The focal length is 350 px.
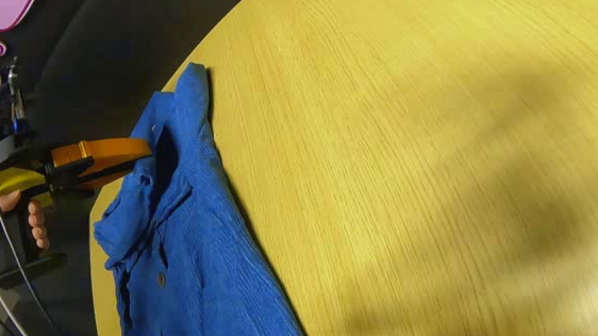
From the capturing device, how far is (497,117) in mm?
178

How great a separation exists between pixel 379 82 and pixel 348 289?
176 mm

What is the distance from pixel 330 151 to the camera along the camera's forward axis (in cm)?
26.7

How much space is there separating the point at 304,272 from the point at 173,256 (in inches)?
7.93

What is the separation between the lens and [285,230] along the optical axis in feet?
0.91

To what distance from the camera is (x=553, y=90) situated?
155 mm

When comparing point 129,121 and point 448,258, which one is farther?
point 129,121

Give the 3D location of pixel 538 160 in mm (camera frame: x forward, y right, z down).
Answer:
(153, 129, -13)

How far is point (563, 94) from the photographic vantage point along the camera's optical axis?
15.0cm

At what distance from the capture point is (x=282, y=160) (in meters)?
0.31

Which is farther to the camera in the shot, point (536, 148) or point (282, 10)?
point (282, 10)

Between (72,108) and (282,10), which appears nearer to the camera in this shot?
(282,10)

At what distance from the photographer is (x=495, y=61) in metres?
0.19

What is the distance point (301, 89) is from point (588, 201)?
0.26 metres

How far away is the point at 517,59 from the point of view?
0.18m

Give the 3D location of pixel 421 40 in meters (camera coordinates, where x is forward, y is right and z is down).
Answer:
(0.235, 0.091, -0.116)

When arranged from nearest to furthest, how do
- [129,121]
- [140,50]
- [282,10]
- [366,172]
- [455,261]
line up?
[455,261], [366,172], [282,10], [140,50], [129,121]

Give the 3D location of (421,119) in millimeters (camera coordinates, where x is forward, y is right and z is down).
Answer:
(216, 80, -40)

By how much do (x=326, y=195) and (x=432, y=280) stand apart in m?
0.11

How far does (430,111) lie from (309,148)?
0.11 m

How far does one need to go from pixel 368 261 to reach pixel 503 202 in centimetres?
9.8

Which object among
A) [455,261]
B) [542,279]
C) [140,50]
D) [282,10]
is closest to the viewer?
[542,279]

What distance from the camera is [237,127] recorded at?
38.5 centimetres
